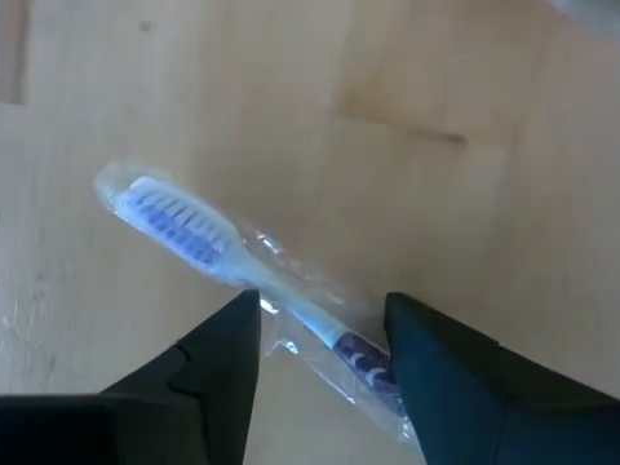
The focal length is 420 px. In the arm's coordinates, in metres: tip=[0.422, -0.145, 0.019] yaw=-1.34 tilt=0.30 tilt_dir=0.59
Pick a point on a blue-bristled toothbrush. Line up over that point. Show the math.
Blue-bristled toothbrush: at (181, 221)
Spot straight below the gripper: (325, 309)
Gap right in the image ≈ -0.039 m
Gap up in the image ≈ 0.023 m
Image right, in the arm's axes = (cos(yaw), sin(yaw)) = (cos(-1.34), sin(-1.34)) = (0.229, -0.973)
Image up, in the arm's axes = (-sin(yaw), cos(yaw)) = (0.973, 0.229)
Move = gap right × image right + gap up × image up = -0.039 × (0.229, -0.973) + 0.023 × (0.973, 0.229) = (0.013, 0.043) m
Target = tip + move = (0.422, -0.145) + (0.013, 0.043) = (0.435, -0.102) m
Length of the move = √(0.013² + 0.043²) = 0.045 m
Lined up before moving (within 0.02 m)? 0.045 ≥ 0.02, so no
